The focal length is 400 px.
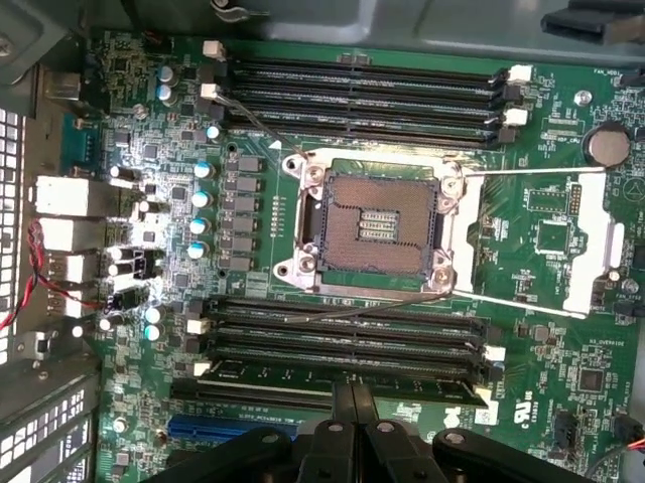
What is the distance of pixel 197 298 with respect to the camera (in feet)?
0.700

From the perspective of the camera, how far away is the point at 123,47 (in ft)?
0.685

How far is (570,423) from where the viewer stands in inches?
8.19

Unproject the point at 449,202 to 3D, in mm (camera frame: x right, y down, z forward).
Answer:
(66, -22, 204)

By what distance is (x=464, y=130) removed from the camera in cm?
20.4

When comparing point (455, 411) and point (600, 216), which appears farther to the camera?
point (455, 411)

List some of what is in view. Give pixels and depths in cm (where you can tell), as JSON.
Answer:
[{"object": "square open processor socket", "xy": [370, 219], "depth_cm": 20.9}, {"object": "long dark ram stick", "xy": [333, 387]}, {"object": "green motherboard", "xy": [543, 235], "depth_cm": 20.7}]

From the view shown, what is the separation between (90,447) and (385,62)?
0.260 meters

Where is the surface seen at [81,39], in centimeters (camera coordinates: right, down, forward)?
(-12.7, -10.9, 20.7)

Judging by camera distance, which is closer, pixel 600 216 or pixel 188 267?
pixel 600 216

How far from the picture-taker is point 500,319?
21.0 centimetres

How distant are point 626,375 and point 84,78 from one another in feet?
1.032

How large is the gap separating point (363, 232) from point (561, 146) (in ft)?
0.368

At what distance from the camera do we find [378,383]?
199mm

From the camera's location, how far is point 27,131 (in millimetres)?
177

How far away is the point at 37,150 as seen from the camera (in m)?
0.183

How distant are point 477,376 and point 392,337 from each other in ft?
0.151
